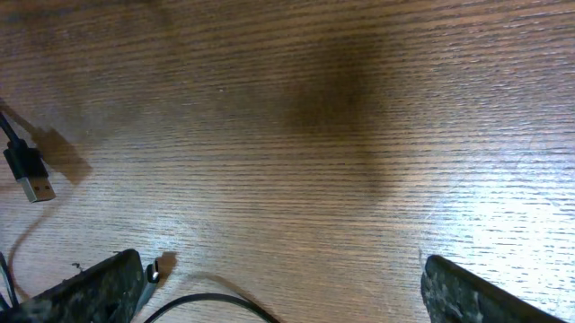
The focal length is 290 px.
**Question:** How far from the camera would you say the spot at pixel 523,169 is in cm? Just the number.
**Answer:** 10.4

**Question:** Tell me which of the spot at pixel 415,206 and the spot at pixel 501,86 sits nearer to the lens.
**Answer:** spot at pixel 501,86

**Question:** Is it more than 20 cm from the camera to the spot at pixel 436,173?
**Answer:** no

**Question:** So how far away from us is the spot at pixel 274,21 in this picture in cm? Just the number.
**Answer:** 10.8

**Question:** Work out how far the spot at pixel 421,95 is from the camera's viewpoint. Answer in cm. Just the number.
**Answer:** 10.4

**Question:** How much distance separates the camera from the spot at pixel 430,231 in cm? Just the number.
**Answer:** 12.0

